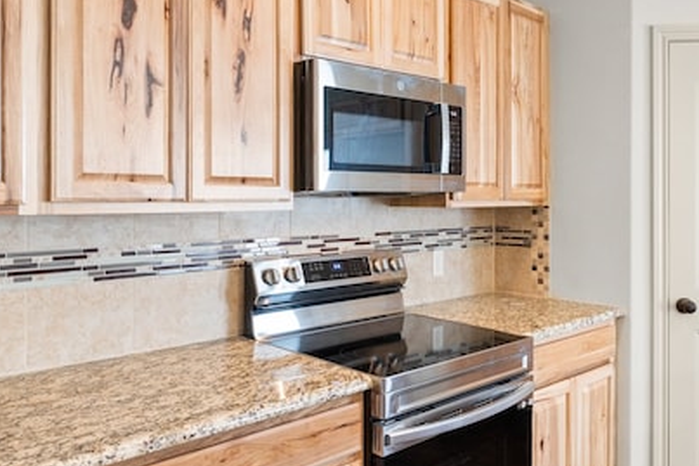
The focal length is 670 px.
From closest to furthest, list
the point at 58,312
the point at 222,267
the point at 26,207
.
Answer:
the point at 26,207, the point at 58,312, the point at 222,267

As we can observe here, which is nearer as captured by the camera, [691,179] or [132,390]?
[132,390]

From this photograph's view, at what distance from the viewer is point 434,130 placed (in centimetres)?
236

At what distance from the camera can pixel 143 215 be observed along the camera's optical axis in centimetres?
198

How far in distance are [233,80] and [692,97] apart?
79.5 inches

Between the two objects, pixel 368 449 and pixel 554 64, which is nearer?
pixel 368 449

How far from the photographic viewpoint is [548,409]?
8.26 feet

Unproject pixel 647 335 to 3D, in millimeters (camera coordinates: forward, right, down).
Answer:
(2915, 1235, 421)

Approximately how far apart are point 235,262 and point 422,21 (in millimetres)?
1081

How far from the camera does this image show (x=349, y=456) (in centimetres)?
180

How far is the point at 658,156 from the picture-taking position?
2859mm

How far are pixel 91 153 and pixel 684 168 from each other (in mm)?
2396

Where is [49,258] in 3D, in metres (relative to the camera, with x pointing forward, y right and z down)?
(1.79, -0.82, 0.07)

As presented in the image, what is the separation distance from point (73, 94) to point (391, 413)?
3.77 ft

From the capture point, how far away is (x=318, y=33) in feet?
6.64

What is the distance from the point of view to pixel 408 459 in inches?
74.8

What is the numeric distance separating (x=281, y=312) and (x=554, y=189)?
4.83 feet

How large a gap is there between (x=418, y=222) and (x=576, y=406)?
3.08ft

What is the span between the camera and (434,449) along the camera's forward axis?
1.98m

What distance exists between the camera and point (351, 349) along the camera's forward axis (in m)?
2.15

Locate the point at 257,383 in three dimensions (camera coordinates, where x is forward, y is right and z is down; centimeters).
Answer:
(172, -24, 38)

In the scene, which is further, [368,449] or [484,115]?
[484,115]

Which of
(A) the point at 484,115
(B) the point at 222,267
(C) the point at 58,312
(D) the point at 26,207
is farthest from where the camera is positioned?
(A) the point at 484,115
